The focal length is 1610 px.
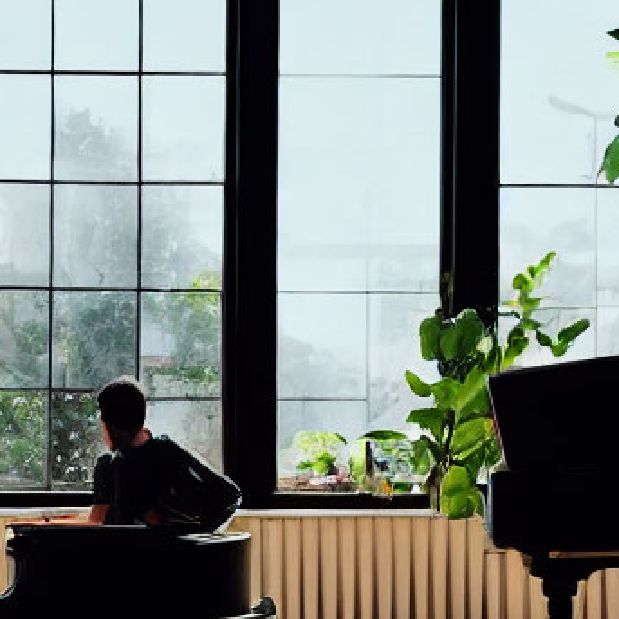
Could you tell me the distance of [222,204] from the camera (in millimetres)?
6704

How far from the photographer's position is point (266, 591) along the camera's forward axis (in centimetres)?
647

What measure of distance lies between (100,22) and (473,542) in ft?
8.63

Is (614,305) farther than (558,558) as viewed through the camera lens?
Yes

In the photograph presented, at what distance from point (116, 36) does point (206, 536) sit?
3.02m

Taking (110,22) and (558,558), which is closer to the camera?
(558,558)

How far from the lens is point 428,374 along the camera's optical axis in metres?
6.64

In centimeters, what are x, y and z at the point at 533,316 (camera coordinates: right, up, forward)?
(92, -3, 658)

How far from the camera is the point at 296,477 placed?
667 centimetres

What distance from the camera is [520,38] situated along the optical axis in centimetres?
664

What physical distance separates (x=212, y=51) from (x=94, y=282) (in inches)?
42.3

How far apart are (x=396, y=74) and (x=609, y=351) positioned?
1454 millimetres

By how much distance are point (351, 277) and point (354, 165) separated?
47 centimetres

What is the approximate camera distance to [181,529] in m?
4.21

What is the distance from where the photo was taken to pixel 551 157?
6634 mm

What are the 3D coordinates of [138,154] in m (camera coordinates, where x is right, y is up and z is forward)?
(-0.71, 0.65, 6.72)

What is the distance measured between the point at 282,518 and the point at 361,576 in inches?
15.4

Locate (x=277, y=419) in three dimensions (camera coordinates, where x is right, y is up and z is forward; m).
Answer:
(-0.13, -0.45, 6.67)

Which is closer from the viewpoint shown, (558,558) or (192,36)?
(558,558)

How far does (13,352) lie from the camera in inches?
266

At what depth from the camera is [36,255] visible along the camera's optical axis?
265 inches
